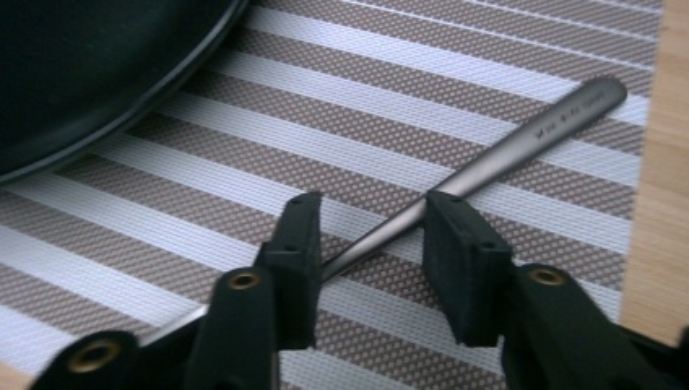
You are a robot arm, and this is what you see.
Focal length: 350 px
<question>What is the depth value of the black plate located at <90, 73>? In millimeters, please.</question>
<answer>129 mm</answer>
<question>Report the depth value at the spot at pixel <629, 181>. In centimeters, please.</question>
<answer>11.3 cm</answer>
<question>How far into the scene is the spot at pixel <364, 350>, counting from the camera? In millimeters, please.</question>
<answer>104 mm</answer>
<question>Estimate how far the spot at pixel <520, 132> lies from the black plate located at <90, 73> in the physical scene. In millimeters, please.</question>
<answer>153 mm</answer>
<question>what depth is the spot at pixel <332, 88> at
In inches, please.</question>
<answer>5.1 in</answer>
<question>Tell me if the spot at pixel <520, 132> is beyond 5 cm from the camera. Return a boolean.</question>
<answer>True</answer>
